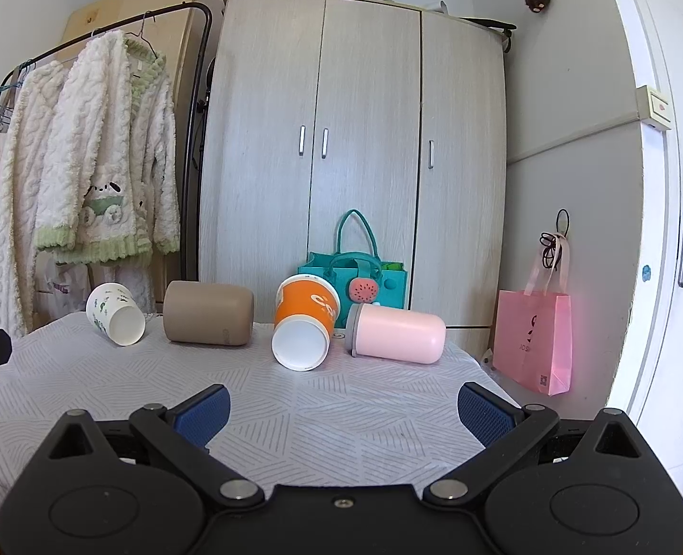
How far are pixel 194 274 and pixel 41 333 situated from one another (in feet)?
2.828

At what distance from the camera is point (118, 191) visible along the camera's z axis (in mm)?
733

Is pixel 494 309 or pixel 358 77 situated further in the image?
pixel 494 309

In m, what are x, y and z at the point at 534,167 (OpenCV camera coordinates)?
(0.639, -0.378, 1.026)

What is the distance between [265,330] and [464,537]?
0.464 m

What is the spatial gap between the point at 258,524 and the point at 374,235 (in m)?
1.112

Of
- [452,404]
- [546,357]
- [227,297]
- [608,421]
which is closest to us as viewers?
[608,421]

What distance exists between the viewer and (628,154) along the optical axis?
1.901ft

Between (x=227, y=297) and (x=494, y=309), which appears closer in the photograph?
(x=227, y=297)

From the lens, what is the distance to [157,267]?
44.48 inches

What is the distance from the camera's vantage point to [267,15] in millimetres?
968

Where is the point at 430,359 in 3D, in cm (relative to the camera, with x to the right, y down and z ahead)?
(10.3, 9.4, 39.6)

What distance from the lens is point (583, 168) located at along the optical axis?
76.4 cm

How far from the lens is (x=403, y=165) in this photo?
1115 millimetres

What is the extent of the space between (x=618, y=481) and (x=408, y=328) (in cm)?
35.7

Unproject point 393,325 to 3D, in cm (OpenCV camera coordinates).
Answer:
(5.9, 5.5, 40.2)

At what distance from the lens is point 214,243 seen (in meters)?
1.077

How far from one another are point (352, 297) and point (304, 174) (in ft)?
1.403

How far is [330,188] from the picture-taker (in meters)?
1.099

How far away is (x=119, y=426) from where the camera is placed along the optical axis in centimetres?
7.3

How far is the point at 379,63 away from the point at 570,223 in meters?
0.791

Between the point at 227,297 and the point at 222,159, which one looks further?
the point at 222,159

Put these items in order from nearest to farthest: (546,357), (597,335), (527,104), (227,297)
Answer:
(227,297) < (597,335) < (546,357) < (527,104)
